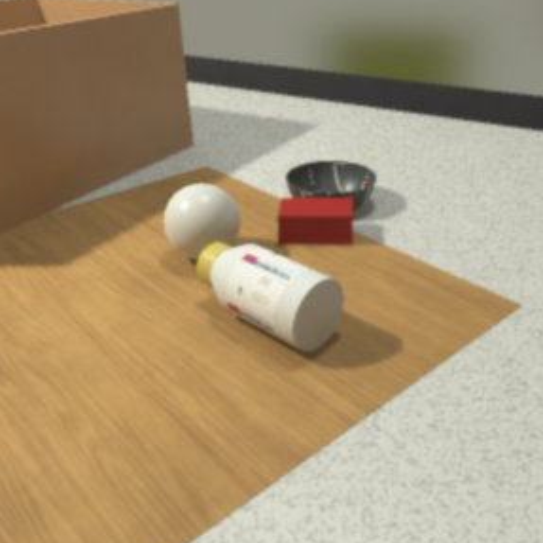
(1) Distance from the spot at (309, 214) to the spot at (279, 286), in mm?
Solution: 135
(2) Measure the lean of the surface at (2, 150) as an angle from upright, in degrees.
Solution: 0
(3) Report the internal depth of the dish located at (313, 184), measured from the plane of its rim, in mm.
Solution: 24
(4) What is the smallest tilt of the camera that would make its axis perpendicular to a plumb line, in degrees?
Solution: 30
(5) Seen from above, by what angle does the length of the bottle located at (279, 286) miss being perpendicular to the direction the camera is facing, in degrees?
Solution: 45
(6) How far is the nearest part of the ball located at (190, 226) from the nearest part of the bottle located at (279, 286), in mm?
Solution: 22
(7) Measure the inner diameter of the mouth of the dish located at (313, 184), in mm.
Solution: 79
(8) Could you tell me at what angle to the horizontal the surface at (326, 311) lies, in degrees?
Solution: 90
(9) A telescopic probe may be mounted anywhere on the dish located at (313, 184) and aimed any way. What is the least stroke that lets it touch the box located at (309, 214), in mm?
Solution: 5
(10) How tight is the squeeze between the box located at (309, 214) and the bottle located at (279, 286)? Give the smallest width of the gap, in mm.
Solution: 67
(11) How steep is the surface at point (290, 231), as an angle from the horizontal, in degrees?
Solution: 90
